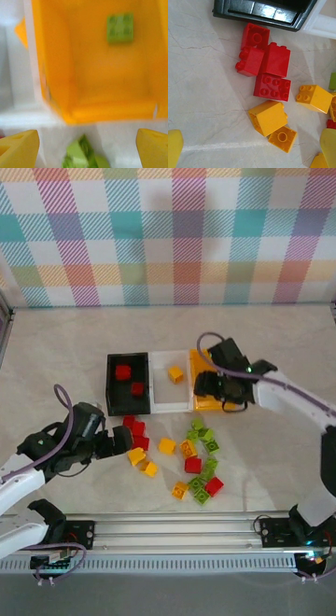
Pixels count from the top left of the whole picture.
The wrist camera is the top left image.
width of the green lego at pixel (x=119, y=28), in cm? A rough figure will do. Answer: About 3 centimeters across.
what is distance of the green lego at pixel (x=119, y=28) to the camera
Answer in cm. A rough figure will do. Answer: 16 centimeters, roughly.
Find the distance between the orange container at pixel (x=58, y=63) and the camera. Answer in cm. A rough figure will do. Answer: Depth: 16 centimeters.
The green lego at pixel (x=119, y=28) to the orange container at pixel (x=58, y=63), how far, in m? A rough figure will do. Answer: It comes to 0.08 meters.
